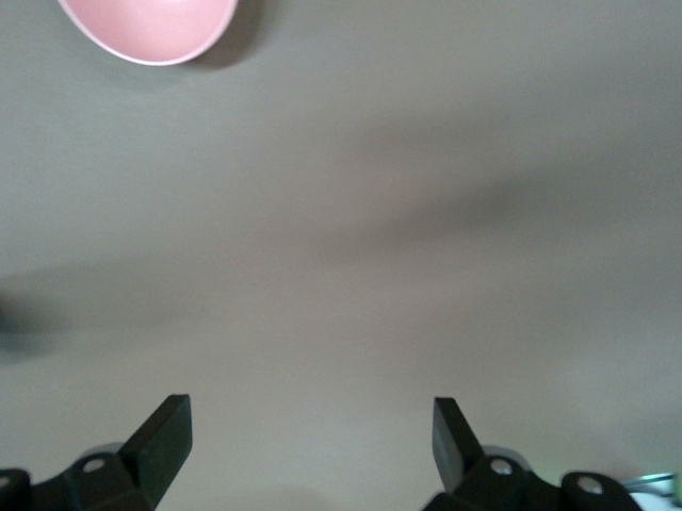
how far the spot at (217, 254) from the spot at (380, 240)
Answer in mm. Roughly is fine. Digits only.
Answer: 171
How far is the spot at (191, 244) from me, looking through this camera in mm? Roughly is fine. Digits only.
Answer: 426
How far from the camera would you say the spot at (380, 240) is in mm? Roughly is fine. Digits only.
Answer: 429
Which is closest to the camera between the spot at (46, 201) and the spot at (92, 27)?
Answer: spot at (92, 27)
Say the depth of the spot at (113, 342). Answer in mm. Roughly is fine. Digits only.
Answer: 471
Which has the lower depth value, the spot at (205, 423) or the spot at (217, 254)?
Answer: spot at (217, 254)
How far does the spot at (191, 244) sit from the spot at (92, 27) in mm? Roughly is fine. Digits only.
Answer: 202
